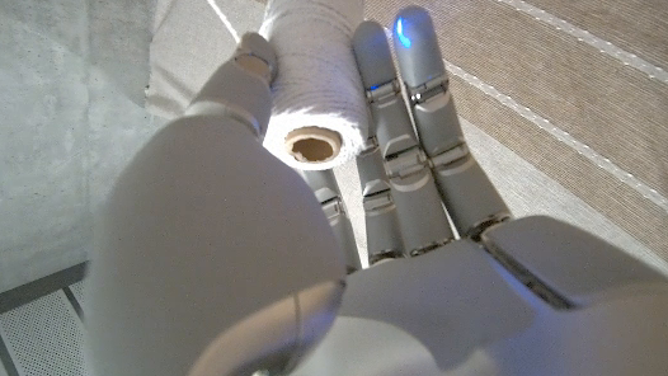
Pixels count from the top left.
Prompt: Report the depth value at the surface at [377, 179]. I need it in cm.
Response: 13.2 centimeters.

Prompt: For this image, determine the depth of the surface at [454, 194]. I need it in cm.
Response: 10.3 centimeters.

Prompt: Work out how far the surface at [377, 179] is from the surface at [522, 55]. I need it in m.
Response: 0.431 meters.

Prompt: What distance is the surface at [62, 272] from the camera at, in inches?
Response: 45.3 inches.

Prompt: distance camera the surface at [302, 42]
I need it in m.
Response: 0.116 meters.

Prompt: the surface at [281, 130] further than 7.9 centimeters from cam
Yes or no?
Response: Yes.

